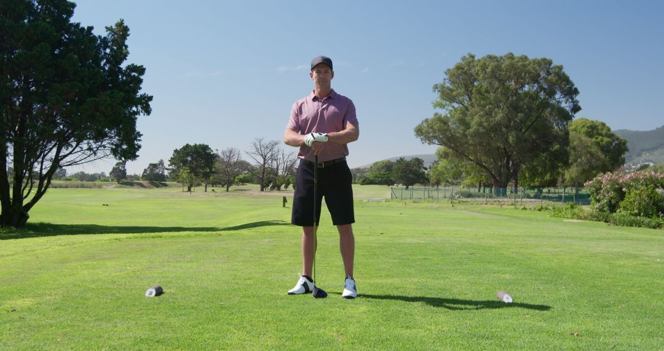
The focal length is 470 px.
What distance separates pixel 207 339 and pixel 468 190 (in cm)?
5749

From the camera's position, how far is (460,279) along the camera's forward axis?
564 cm

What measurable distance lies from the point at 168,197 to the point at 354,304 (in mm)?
66211

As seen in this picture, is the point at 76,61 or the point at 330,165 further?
the point at 76,61

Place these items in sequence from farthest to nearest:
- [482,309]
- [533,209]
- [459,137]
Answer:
[459,137] → [533,209] → [482,309]

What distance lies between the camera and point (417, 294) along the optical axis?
4730 mm

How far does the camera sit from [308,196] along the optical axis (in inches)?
199

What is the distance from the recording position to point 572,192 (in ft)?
219

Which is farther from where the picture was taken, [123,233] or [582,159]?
[582,159]

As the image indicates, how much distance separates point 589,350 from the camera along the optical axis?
10.3 ft

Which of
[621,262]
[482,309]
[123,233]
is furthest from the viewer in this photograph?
[123,233]

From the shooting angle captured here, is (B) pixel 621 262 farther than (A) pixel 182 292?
Yes

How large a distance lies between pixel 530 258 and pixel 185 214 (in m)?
33.2

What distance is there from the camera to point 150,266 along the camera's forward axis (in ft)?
21.3

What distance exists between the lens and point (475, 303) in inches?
173

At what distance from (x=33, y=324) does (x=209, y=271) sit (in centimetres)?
251

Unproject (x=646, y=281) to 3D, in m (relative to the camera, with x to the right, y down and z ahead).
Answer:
(3.75, 1.26, 5.65)

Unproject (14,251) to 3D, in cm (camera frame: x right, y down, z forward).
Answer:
(-638, 153, 952)

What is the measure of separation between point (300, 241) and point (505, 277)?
19.3 ft

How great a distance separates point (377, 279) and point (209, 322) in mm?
2455

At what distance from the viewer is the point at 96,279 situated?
5395mm

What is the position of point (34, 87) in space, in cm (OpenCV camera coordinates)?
(-1344, -399, 2141)

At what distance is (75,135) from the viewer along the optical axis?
21844 millimetres
